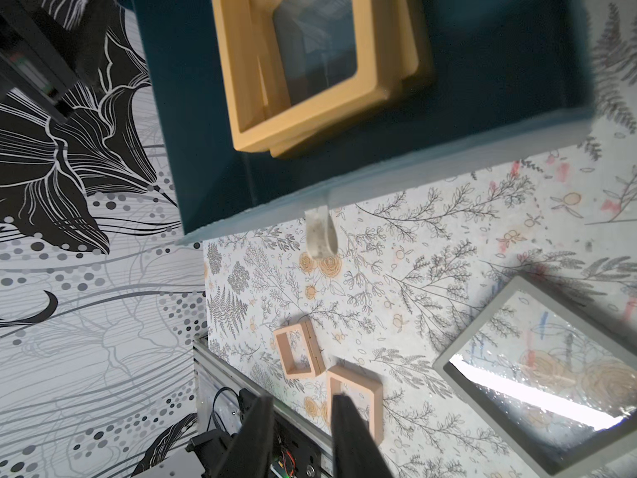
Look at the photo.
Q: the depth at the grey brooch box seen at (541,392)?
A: 224 millimeters
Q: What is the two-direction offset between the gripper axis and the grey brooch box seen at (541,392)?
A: Right by 190 millimeters, down by 107 millimeters
